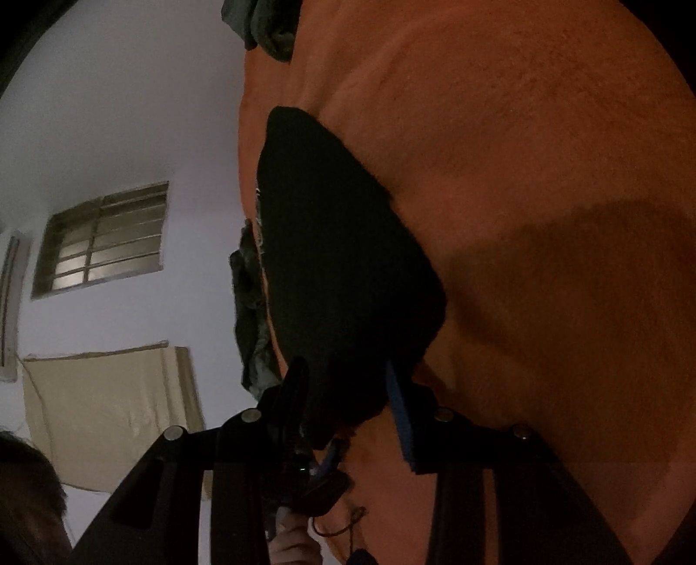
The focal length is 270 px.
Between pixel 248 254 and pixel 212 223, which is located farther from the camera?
pixel 212 223

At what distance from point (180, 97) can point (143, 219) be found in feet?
2.15

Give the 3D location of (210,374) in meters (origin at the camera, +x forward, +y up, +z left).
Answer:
(0.877, -0.306, 0.516)

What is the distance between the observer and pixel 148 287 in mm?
929

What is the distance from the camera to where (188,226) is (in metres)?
1.05

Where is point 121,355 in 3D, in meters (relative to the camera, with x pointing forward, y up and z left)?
(0.769, -0.255, 0.916)

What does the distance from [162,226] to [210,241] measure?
333mm

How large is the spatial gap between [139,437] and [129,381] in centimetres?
22.5

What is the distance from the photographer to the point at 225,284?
100.8cm

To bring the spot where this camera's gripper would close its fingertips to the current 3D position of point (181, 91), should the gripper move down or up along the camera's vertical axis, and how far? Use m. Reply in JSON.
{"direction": "up", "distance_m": 0.872}

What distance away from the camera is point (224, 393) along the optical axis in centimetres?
86.5

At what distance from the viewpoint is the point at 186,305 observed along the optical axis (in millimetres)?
944

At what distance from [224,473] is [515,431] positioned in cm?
9.2

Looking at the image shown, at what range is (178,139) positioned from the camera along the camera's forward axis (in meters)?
0.94

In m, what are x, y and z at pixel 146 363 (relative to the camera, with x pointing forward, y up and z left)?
(0.792, -0.276, 0.781)

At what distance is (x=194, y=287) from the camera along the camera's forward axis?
3.198 ft

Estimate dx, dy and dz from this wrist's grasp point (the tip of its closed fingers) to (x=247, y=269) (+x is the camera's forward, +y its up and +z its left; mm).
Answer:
(614, 104, 295)

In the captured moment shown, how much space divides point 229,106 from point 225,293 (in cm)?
83.5

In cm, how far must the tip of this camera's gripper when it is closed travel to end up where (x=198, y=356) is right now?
97.2

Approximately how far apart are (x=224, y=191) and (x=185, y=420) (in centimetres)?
104.0

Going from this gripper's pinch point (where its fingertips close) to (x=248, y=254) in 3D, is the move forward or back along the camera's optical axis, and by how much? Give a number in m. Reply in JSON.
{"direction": "forward", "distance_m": 0.614}

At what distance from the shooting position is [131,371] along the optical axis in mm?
759

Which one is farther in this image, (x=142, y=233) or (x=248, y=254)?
(x=142, y=233)

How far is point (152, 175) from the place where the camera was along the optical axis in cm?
108.1
